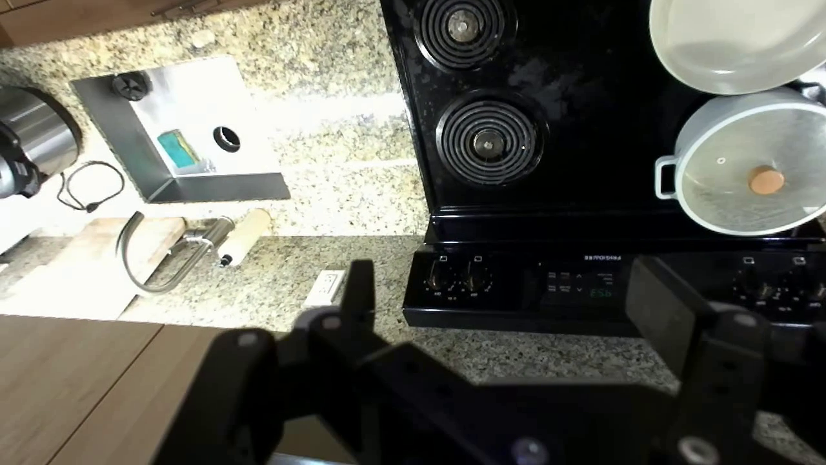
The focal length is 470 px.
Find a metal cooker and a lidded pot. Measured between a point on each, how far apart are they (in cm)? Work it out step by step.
Metal cooker: at (45, 138), depth: about 119.9 cm
Lidded pot: at (723, 181), depth: about 83.8 cm
Offset in the image plane: about 148.8 cm
Depth offset = 119.9 - 83.8 = 36.1 cm
Total distance = sqrt(offset in the image plane^2 + depth offset^2) = sqrt(148.8^2 + 36.1^2) = 153.1 cm
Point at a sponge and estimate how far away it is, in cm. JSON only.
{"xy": [175, 148], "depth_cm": 144.6}
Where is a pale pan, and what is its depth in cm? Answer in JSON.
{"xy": [735, 45], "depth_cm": 78.4}
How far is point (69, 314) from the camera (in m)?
1.210
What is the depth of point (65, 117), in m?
1.251
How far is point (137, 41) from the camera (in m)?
1.078
